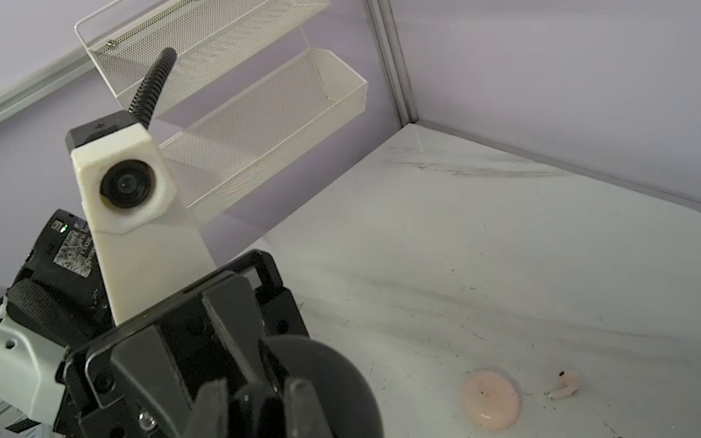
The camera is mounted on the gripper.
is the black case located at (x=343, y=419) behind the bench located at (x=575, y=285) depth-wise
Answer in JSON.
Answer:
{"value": false}
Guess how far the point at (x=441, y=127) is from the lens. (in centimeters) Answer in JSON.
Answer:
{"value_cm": 87.1}
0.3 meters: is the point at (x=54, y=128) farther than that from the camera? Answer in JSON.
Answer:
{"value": true}
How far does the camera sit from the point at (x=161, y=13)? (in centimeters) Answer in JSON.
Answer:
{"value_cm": 54.8}
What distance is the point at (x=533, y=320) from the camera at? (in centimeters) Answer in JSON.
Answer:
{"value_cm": 53.3}
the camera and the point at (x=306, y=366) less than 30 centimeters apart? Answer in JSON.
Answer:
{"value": true}
